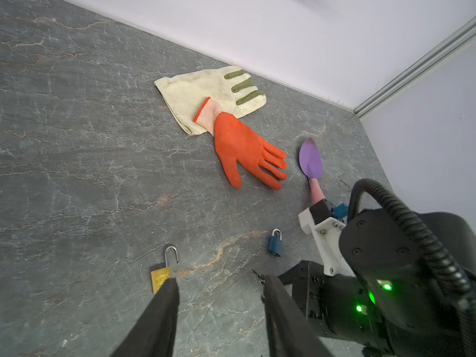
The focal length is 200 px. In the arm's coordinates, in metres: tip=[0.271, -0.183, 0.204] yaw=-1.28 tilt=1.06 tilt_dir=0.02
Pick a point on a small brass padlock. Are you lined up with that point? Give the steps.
Small brass padlock: at (157, 277)
Where the gripper would land if lowered vertically: (148, 298)
Error right in the image: about 0.005 m
Error up in the image: about 0.021 m
Image right, in the arm's axes = (cos(yaw), sin(yaw)) = (cos(-1.28), sin(-1.28)) = (0.287, -0.958)
Image up, in the arm's axes = (-sin(yaw), cos(yaw)) = (0.958, 0.287)
Move = error right * image right + error up * image up = 0.005 * (0.287, -0.958) + 0.021 * (0.958, 0.287) = (0.022, 0.001) m
New position = tip + move = (0.271, -0.183) + (0.022, 0.001) = (0.293, -0.182) m
Distance to move = sqrt(0.022^2 + 0.001^2) = 0.022 m
Lined up (within 0.02 m)? 0.022 >= 0.02, so no
